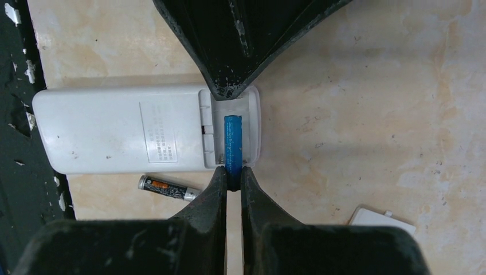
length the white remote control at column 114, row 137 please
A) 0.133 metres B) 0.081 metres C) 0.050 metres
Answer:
A
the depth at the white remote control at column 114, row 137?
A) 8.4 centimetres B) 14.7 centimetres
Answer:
B
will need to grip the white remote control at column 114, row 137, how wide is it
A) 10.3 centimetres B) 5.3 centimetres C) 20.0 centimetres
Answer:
B
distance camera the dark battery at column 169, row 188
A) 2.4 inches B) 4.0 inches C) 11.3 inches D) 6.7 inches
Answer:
D
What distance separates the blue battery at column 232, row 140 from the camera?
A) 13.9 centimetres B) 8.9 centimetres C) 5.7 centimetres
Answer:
A
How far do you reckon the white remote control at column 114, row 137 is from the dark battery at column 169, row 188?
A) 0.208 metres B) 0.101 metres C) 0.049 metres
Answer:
C
